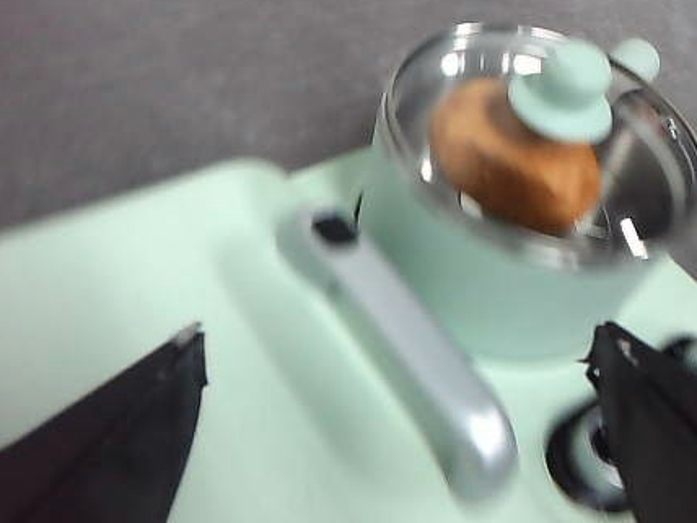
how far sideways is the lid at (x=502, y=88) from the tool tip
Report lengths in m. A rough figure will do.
right 0.05 m

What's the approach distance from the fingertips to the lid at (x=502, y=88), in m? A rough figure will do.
roughly 0.25 m

